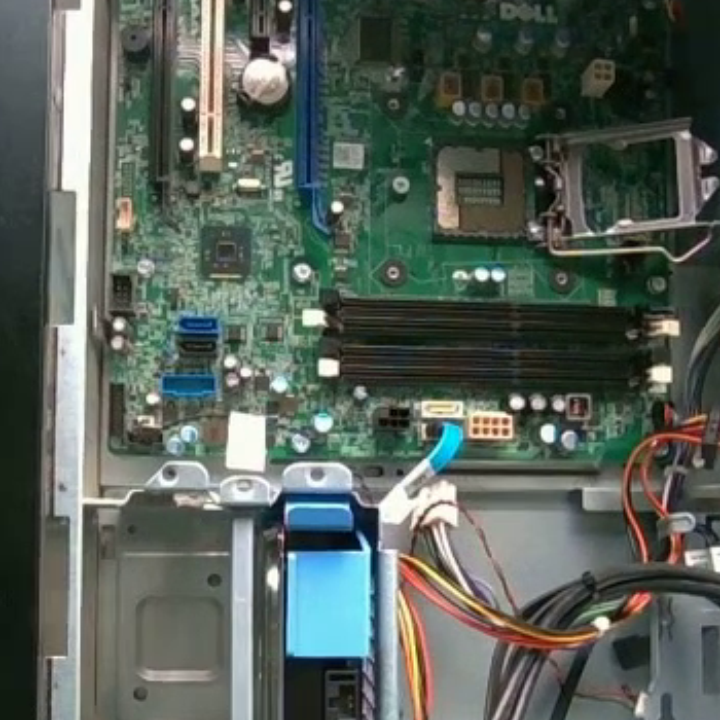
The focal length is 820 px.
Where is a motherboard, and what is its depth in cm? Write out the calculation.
Pixel: (398, 182)
Endpoints: (109, 209), (689, 216)
Size in pixels = √((689 − 109)² + (216 − 209)²) = 580 px
Physical size ≈ 25.0 cm
Distance = focal length × physical size ÷ size in pixels = 820 × 25.0 ÷ 580 = 35.3 cm
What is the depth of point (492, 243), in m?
0.364
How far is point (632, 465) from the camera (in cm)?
35.1
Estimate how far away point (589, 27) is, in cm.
37.4
